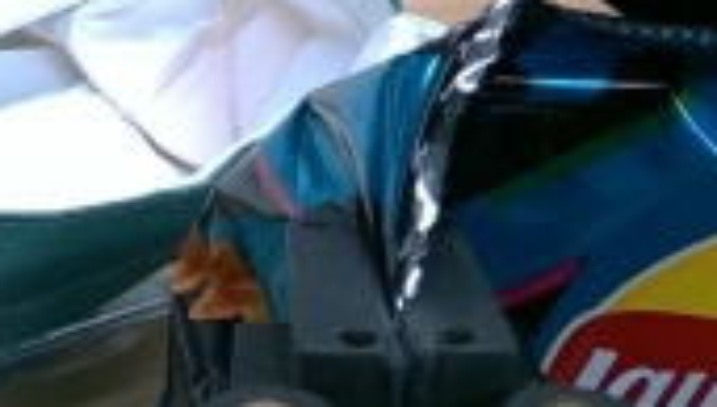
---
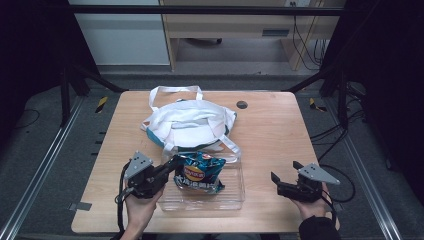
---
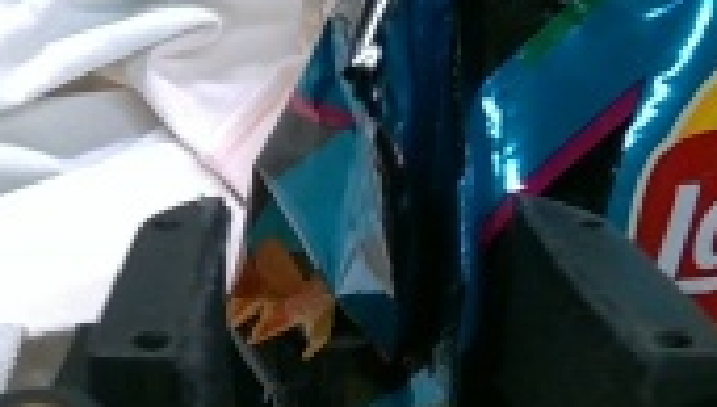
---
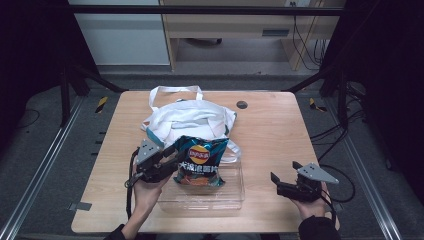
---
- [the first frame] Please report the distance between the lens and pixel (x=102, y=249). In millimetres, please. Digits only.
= 208
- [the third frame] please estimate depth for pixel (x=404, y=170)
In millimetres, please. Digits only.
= 104
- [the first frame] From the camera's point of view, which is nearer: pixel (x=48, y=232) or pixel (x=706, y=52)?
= pixel (x=706, y=52)
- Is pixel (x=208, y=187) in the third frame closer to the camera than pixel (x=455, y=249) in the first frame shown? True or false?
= False
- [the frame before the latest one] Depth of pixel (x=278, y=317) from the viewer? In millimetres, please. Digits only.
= 115
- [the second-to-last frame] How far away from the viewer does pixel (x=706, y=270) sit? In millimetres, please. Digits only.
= 127
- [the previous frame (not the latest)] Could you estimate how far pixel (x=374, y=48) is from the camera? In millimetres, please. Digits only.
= 103
